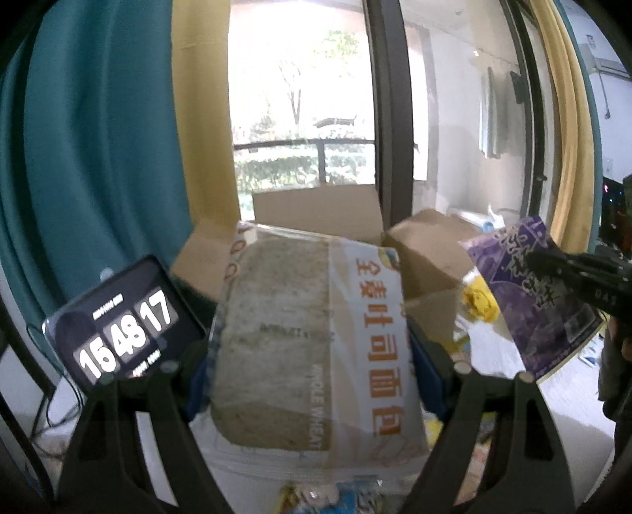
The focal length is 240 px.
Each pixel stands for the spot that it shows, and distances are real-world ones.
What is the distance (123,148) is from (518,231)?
0.487m

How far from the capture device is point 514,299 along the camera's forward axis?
157 mm

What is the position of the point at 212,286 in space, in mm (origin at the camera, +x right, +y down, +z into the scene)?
(-110, 33, 245)

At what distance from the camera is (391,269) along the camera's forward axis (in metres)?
0.121

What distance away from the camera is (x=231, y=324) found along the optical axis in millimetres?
92

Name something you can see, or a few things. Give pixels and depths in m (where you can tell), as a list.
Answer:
- purple packet (529, 301)
- clock (123, 324): 0.266 m
- open cardboard box (316, 210): 0.471 m

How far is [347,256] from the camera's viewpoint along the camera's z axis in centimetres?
12.2

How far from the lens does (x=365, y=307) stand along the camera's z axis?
0.102 meters

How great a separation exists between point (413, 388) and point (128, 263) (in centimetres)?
41.2

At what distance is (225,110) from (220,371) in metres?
0.345

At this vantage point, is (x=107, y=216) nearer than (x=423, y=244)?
Yes

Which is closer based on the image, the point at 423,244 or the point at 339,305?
the point at 339,305

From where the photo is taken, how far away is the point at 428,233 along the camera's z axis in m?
0.418

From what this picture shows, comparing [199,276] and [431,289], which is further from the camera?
[431,289]

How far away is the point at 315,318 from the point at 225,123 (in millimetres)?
329

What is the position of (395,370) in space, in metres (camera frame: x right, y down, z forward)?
(0.032, 0.045, 0.084)

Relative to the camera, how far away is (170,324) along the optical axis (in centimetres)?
32.9

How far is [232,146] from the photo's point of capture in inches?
13.02
